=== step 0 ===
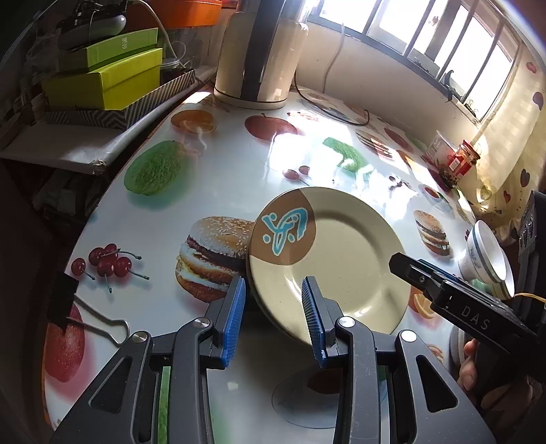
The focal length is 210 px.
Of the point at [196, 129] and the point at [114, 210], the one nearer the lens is the point at [114, 210].
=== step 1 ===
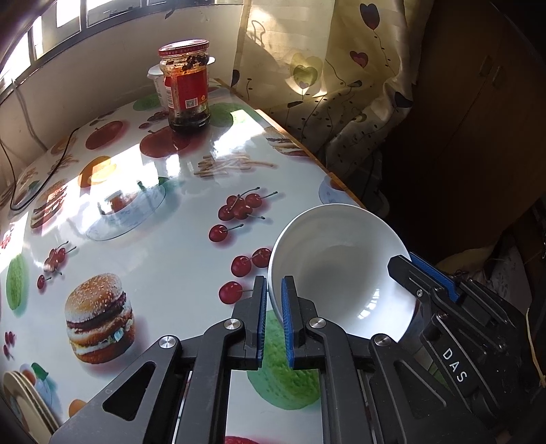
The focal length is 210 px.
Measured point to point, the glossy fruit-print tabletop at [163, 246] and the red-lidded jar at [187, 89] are 19.4 centimeters apart.
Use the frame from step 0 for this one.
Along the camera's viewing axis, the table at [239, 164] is 23.3 centimeters out.
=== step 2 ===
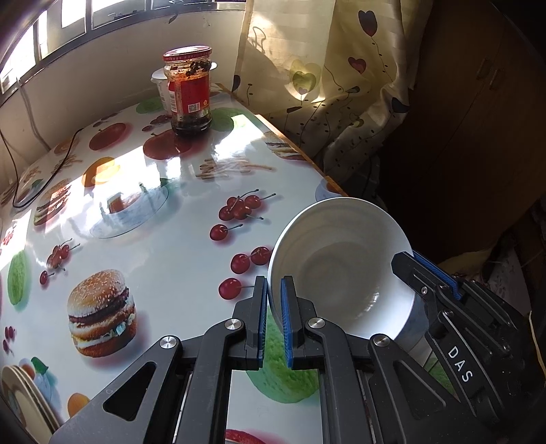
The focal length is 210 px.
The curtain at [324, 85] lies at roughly 35.4 centimeters from the camera.
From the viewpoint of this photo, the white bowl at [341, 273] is 15.6 centimeters away.
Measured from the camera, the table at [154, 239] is 18.8 centimeters away.
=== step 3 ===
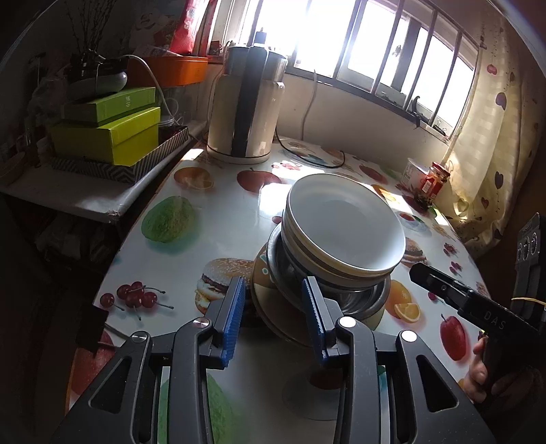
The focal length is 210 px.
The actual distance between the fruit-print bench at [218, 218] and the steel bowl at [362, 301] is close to 20.7 centimeters.
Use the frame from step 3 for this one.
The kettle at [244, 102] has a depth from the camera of 27.1 centimeters.
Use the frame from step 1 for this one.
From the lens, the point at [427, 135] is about 54.8 centimeters away.
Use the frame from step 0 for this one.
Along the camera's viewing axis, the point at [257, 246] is 14.8 centimeters out.
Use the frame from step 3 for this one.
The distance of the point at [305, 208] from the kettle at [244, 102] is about 20.6 centimeters.
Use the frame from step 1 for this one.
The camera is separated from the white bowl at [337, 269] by 15.3 centimeters.
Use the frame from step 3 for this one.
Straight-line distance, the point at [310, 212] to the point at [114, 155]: 33.5 centimeters.
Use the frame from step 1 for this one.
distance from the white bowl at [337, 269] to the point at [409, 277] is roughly 5.6 centimeters
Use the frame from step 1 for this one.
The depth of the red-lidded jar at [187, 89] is 20.6 centimeters.
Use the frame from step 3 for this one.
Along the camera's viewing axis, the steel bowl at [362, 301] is 16.4 centimeters out.
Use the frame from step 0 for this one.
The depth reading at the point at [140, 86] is 24.8 centimeters.
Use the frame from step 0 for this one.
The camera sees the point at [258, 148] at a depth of 25.7 centimeters.
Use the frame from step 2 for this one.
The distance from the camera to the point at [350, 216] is 14.6 centimeters.
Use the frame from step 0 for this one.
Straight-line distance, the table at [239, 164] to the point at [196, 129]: 9.5 centimeters.
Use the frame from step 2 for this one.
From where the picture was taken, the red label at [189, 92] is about 21.7 centimeters away.
